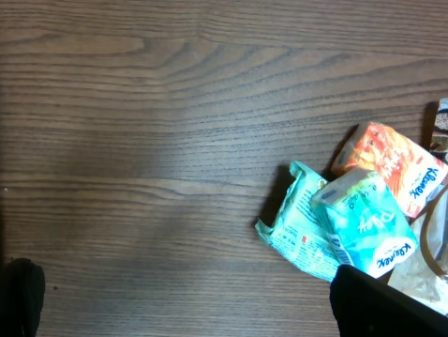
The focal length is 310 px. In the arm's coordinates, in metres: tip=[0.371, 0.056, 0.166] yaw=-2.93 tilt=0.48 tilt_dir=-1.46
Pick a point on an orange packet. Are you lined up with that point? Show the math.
Orange packet: pixel (378, 150)
Going straight down, the gripper lands at: (174, 212)
Error right in the image ≈ 0.169 m
Error up in the image ≈ 0.053 m
Image right, in the arm's axes = (cos(yaw), sin(yaw)) = (cos(-2.93), sin(-2.93)) = (-0.978, -0.210)
Image up, in the arm's axes = (-sin(yaw), cos(yaw)) = (0.210, -0.978)
Move = error right × image right + error up × image up = 0.169 × (-0.978, -0.210) + 0.053 × (0.210, -0.978) = (-0.154, -0.087) m
Target = tip + move = (0.371, 0.056) + (-0.154, -0.087) = (0.217, -0.031) m
Length of the move = √((-0.154)² + (-0.087)²) = 0.177 m
Lined up (within 0.02 m)? 0.177 ≥ 0.02, so no
